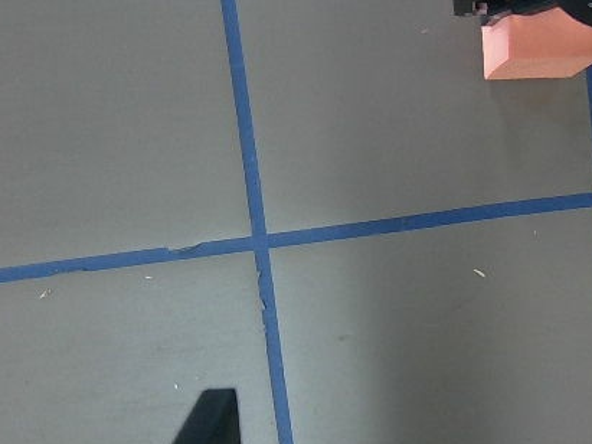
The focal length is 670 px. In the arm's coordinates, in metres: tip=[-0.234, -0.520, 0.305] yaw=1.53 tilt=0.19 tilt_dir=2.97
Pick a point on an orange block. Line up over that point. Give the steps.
Orange block: pixel (542, 46)
Going straight down, the gripper lands at: (408, 287)
Offset right in the picture ≈ 0.080 m
Offset up in the picture ≈ 0.147 m
Picture right, in the arm's axes = (cos(yaw), sin(yaw)) = (cos(1.53), sin(1.53)) = (0.041, 0.999)
Picture up, in the arm's axes = (-sin(yaw), cos(yaw)) = (-0.999, 0.041)
Move = offset right · picture right + offset up · picture up = 0.080 · (0.041, 0.999) + 0.147 · (-0.999, 0.041) = (-0.144, 0.086) m
Target = tip + move = (-0.234, -0.520) + (-0.144, 0.086) = (-0.378, -0.434) m
Distance to move = √((-0.144)² + 0.086²) = 0.168 m
Lined up already (within 0.02 m)? 0.168 ≥ 0.02, so no
